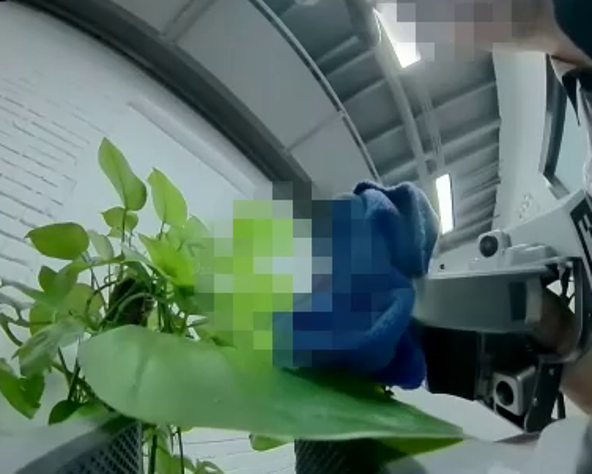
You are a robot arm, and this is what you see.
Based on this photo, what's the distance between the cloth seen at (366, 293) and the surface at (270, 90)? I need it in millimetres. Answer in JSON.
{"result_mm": 1943}

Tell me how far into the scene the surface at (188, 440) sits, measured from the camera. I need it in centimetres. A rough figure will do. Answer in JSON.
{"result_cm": 54}

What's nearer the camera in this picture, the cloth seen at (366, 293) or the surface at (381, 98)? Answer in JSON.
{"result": "cloth seen at (366, 293)"}

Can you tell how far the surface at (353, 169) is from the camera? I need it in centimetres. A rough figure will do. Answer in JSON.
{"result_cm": 242}

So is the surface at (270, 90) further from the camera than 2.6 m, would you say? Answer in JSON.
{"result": false}

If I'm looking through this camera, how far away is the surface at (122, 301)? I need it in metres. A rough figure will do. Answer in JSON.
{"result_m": 0.32}

